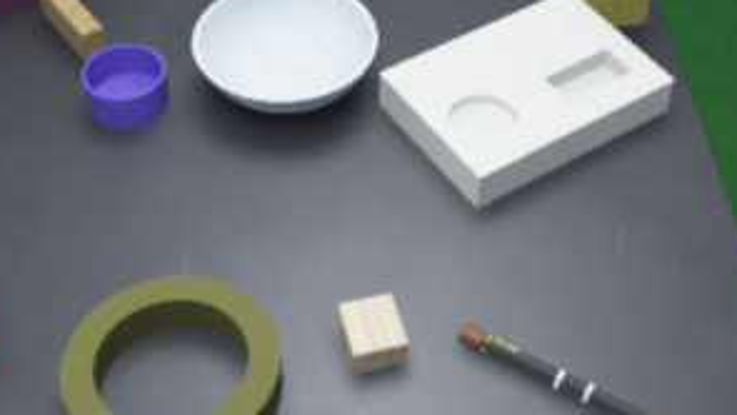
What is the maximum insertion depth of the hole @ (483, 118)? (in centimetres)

about 0.8cm

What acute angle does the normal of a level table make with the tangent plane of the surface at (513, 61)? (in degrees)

about 90°

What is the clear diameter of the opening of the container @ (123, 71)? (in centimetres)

about 4.6cm

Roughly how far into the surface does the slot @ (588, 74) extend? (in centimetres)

about 1.5cm

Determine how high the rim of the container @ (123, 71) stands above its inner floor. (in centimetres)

about 2.2cm

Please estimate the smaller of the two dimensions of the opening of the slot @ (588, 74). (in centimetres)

about 2.6cm

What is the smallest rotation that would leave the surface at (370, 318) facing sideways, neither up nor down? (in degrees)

about 90°

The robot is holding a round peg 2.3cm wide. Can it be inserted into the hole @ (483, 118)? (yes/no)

yes

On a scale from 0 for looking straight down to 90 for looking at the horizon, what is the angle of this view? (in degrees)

about 41°

